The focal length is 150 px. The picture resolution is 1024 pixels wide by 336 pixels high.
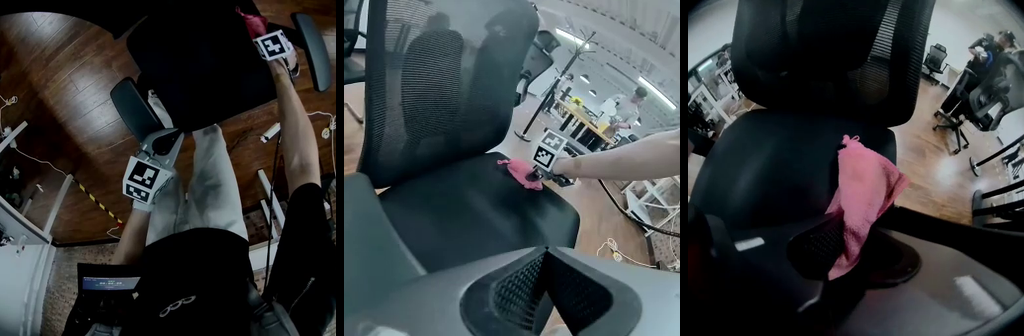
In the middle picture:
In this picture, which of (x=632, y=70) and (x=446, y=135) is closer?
(x=446, y=135)

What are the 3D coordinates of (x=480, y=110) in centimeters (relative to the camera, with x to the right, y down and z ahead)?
(-8.4, -15.2, 39.0)

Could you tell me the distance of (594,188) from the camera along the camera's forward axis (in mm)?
1885

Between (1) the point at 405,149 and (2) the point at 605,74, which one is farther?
(2) the point at 605,74

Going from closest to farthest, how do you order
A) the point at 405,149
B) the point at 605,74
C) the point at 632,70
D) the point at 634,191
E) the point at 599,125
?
the point at 405,149
the point at 599,125
the point at 634,191
the point at 632,70
the point at 605,74

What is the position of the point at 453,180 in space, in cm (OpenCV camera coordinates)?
(-15.8, 3.2, 40.0)

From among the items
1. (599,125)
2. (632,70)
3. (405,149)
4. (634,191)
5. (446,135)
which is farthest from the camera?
(632,70)

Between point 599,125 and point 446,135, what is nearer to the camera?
point 446,135

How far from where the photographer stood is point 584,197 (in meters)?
1.603

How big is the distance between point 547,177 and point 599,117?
1.454m

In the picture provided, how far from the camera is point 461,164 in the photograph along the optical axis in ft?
1.488

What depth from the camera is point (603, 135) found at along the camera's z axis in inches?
52.02

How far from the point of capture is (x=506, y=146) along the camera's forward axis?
5.543 feet

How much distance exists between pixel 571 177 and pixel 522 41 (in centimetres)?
42.1

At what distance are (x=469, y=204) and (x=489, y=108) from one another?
0.851ft

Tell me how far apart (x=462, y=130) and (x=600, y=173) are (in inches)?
14.37

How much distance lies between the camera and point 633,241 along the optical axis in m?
1.306

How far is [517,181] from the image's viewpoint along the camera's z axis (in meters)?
0.496

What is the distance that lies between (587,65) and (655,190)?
422.7 centimetres

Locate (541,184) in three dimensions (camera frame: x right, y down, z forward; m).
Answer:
(0.100, 0.057, 0.509)

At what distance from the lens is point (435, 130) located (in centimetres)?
32.0

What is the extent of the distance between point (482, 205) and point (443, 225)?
0.110 m

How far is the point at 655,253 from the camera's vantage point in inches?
45.05
